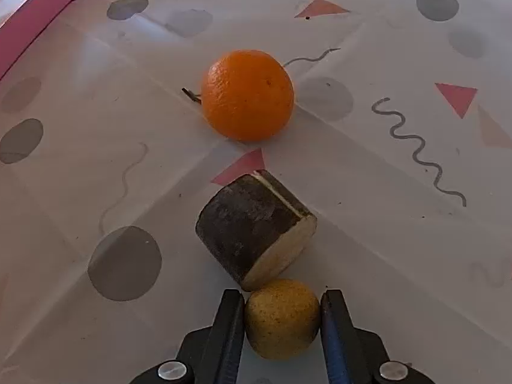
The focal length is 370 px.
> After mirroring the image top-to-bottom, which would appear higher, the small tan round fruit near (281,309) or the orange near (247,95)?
the small tan round fruit
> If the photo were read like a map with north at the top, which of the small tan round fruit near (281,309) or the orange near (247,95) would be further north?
the orange
